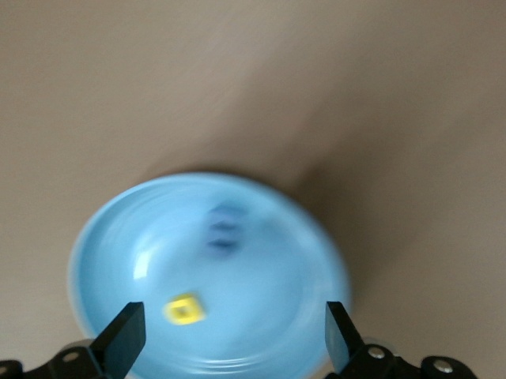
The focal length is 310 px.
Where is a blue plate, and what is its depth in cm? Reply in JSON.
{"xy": [110, 237], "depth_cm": 22.5}
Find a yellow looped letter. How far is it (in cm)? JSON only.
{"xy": [184, 309], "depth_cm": 24.7}
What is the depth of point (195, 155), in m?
0.211
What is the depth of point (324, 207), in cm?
21.8
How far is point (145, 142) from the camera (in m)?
0.211
